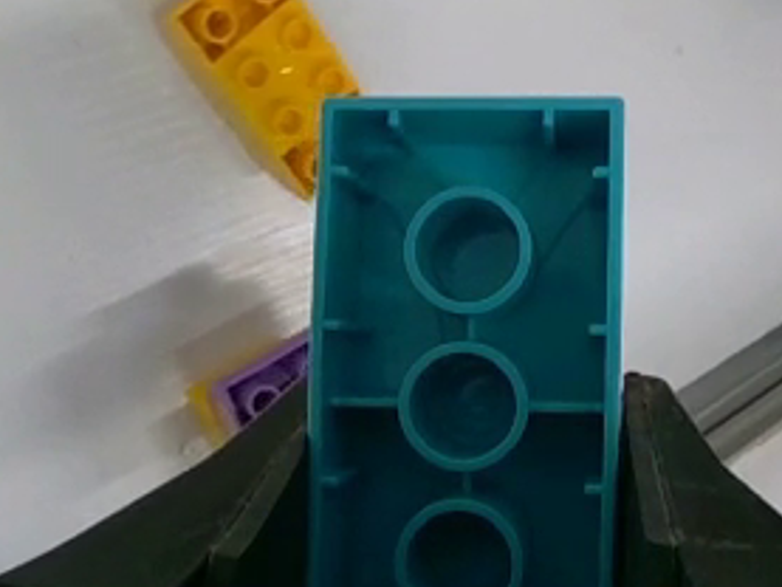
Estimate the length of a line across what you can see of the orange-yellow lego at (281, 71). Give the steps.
Real span ≈ 3.5 cm
Opposite edges: (220, 114), (329, 38)
Span in pixels = √((329 − 220)² + (114 − 38)²) = 133 px
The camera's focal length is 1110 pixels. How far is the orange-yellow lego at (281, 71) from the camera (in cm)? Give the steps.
Depth = focal length × real span ÷ span in pixels = 1110 × 3.5 ÷ 133 = 29.2 cm
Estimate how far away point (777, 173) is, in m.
0.460
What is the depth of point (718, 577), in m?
0.079
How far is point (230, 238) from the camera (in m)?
0.314
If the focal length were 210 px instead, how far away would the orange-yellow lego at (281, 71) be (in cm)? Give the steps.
Depth = focal length × real span ÷ span in pixels = 210 × 3.5 ÷ 133 = 5.5 cm
